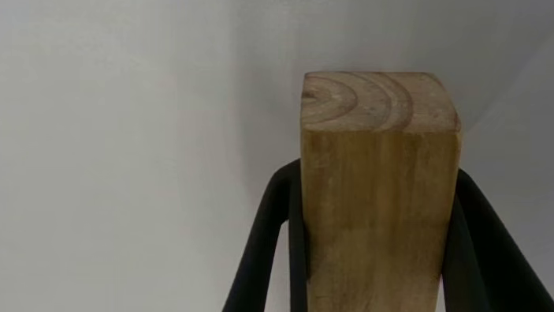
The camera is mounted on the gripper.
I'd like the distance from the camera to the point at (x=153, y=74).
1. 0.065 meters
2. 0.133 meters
2

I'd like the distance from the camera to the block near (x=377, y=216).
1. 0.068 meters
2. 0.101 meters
2

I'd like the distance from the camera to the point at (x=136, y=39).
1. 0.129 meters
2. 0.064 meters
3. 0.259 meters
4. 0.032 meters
1

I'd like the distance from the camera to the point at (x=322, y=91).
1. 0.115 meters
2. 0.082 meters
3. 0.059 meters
1

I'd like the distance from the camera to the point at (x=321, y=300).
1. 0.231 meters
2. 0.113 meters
2

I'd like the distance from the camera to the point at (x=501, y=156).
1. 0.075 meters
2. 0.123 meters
2

